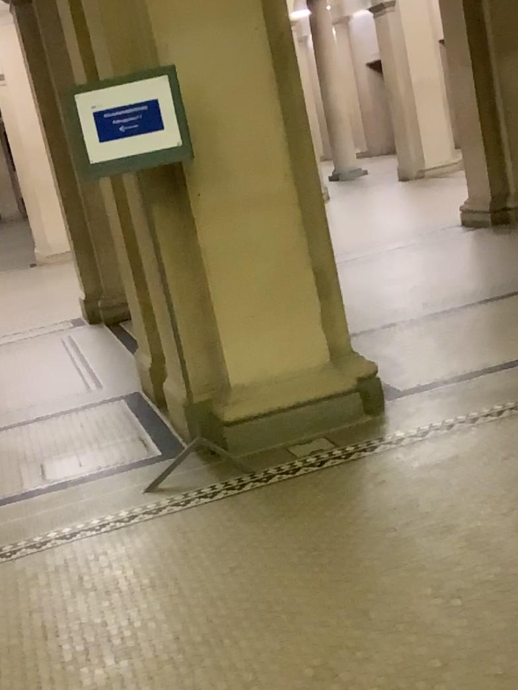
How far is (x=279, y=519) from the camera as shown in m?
4.09

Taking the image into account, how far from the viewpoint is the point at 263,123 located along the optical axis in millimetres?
4908

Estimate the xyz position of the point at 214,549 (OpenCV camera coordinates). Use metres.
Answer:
(-0.17, 0.76, 3.92)

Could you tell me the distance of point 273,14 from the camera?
4.93m

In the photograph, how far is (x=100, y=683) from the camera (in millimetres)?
3063

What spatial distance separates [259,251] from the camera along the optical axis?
4.97 m

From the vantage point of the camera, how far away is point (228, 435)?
480 cm

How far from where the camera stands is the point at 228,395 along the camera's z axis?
4.95 meters

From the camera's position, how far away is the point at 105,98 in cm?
457

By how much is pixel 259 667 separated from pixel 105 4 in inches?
130

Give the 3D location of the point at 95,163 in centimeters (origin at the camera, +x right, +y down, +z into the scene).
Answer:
(-72, -81, 464)

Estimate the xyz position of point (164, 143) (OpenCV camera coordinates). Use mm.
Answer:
(-415, -889, 4624)

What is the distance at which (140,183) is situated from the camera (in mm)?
4912
